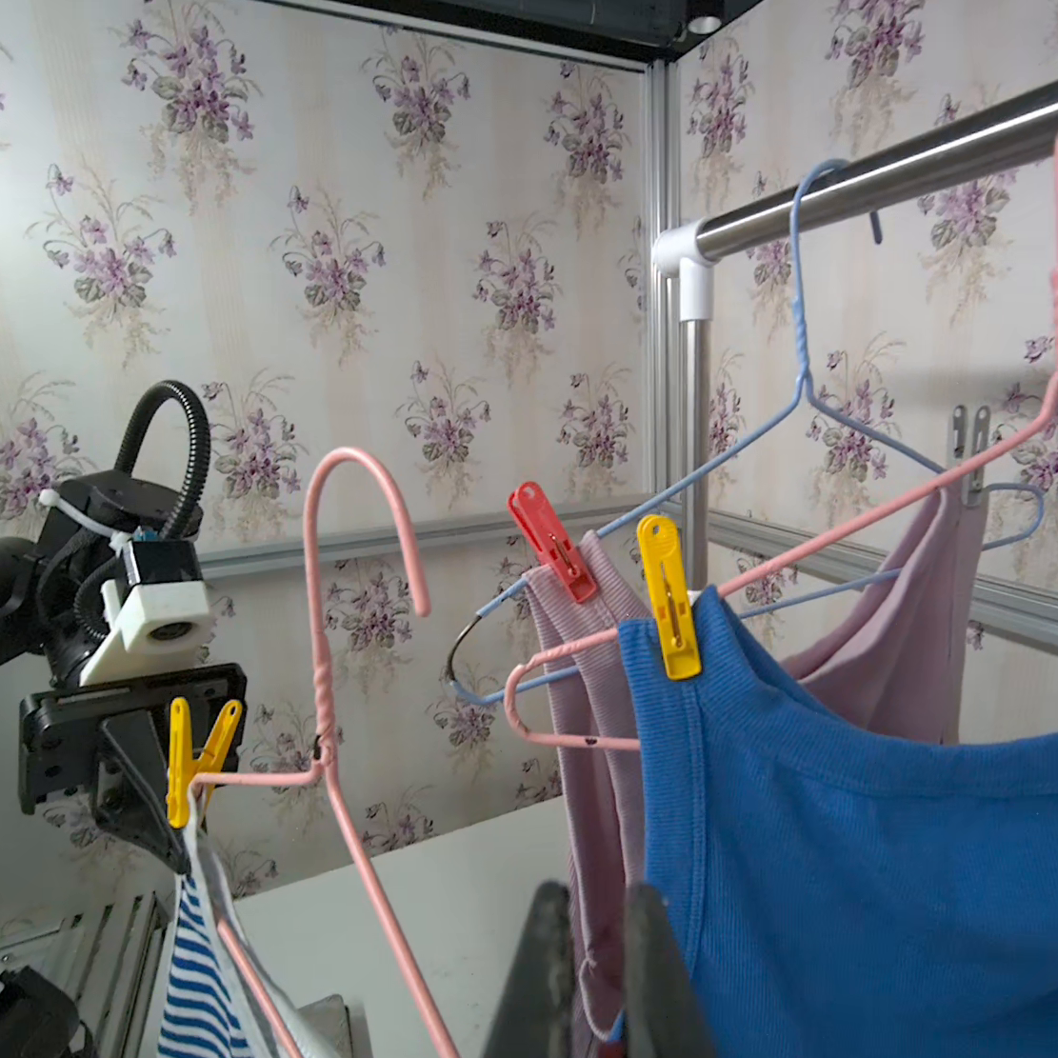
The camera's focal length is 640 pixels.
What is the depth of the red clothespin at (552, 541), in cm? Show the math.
True size ≈ 5.8 cm
Edges: (518, 488), (588, 597)
Apparent size = √((588 - 518)² + (597 - 488)²) = 130 px
Depth = focal length · true size / apparent size = 640 · 5.8 / 130 = 28.6 cm
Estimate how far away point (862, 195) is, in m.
0.299
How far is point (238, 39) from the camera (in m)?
0.670
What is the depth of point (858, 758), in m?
0.249
